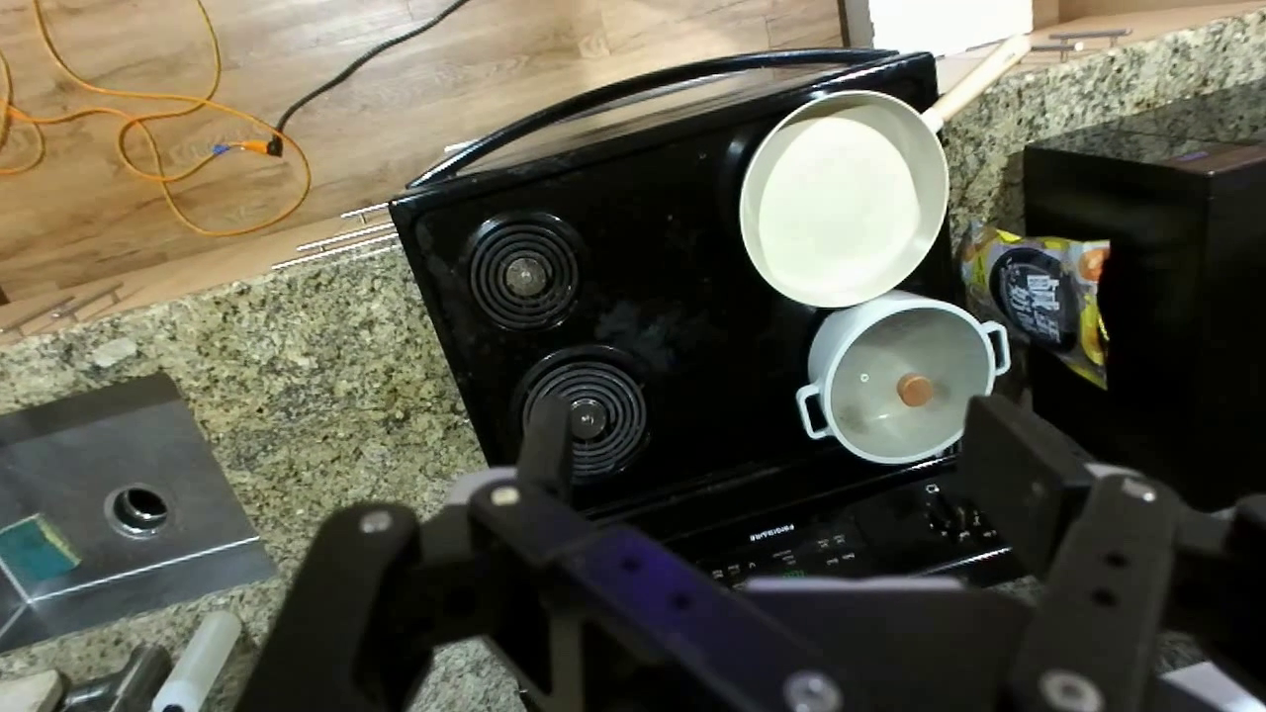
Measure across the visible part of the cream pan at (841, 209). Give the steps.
Physical size ≈ 23.3 cm
Opposite edges: (793, 111), (948, 187)
Apparent size = sqrt((948 - 793)^2 + (187 - 111)^2) = 173 px
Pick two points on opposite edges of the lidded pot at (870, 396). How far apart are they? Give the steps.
Physical size ≈ 24.0 cm
Opposite edges: (868, 460), (932, 300)
Apparent size = sqrt((932 - 868)^2 + (460 - 300)^2) = 172 px
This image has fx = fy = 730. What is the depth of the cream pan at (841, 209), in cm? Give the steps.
Distance from the camera = focal length * physical size / apparent size = 730 * 23.3 / 173 = 98.3 cm
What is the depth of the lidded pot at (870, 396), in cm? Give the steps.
Distance from the camera = focal length * physical size / apparent size = 730 * 24.0 / 172 = 101.9 cm
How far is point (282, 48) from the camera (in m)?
1.64
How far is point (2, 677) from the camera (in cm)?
113.9
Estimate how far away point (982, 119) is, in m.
1.07
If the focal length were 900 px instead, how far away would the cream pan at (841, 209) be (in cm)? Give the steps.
Distance from the camera = focal length * physical size / apparent size = 900 * 23.3 / 173 = 121.2 cm
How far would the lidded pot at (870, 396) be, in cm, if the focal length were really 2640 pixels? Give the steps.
Distance from the camera = focal length * physical size / apparent size = 2640 * 24.0 / 172 = 368.4 cm
